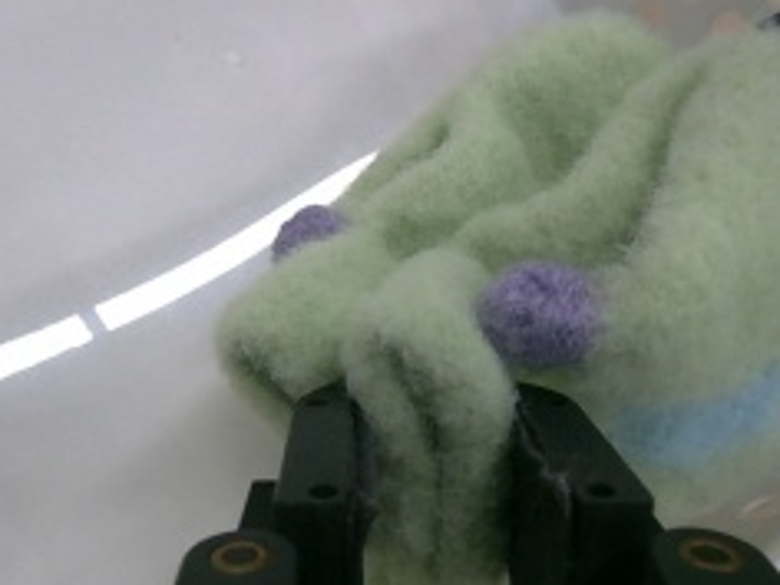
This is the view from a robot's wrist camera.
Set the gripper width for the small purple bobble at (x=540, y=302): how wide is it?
roughly 0.014 m

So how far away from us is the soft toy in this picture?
It's 0.091 m away.

